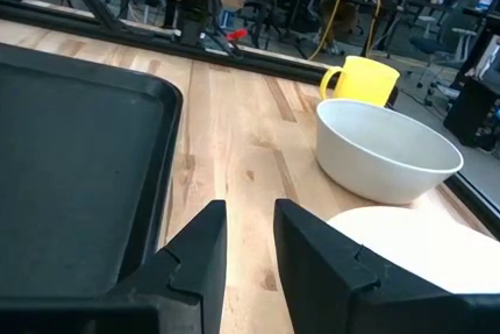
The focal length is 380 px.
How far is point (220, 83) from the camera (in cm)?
63.5
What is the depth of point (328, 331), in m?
0.071
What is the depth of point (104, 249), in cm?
27.5
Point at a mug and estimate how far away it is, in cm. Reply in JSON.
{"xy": [368, 77], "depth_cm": 57.1}
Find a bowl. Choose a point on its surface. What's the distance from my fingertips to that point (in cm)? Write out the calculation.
Where the fingertips would meet: at (259, 223), depth ≈ 10.9 cm
Bowl: at (393, 173), depth ≈ 35.2 cm
Ahead = object depth - fingertip depth = 35.2 - 10.9 = 24.3 cm
Right of the fingertips ≈ 14.8 cm
Down from the fingertips ≈ -0.4 cm
Total distance = √(ahead² + right² + down²) = √(24.3² + 14.8² + (-0.4)²) = 28.5 cm
